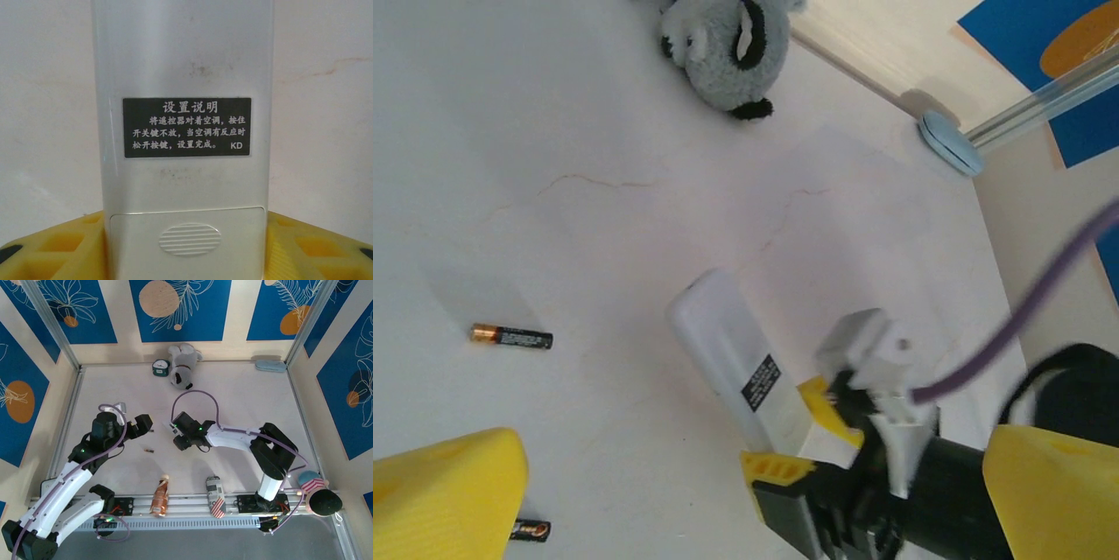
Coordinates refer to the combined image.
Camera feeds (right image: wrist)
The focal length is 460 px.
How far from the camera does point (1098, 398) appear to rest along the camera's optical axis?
165mm

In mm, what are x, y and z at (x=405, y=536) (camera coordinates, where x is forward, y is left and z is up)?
(64, 48, -36)

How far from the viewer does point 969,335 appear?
0.619 meters

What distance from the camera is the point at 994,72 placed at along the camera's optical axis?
0.724m

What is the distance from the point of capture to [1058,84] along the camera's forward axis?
0.753 m

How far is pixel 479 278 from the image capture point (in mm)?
267

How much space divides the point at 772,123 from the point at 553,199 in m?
0.271

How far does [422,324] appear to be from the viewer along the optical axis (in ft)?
0.794

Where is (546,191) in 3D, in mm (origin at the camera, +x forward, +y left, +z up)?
(311, 137, 59)

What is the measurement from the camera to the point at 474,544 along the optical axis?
3.10 inches

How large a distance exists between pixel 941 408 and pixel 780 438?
0.315m

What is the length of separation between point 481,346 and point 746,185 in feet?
0.874

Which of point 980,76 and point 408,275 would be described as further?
point 980,76

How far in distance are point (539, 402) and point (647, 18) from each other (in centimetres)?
35.8

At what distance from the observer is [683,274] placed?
0.359 m

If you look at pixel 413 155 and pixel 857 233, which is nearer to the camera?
pixel 413 155

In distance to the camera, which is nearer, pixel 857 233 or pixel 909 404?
pixel 909 404

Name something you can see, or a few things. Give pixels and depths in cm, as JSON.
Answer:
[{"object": "remote control", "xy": [722, 350], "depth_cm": 26.2}]
